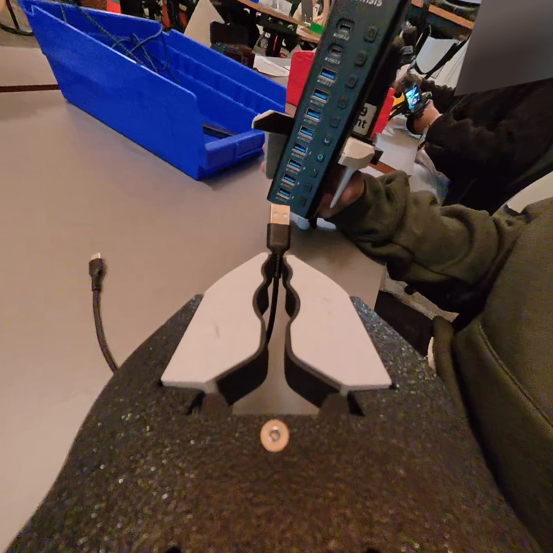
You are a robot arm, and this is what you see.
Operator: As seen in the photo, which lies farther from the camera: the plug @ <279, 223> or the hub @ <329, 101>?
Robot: My answer is the hub.
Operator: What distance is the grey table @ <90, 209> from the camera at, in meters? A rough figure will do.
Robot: It's 0.24 m away.
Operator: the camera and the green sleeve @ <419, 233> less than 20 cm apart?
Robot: No
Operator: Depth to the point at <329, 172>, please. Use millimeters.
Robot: 207 mm, roughly.
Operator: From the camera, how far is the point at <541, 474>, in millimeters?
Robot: The camera is 146 mm from the point at <541, 474>.
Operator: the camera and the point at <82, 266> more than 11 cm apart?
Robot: Yes
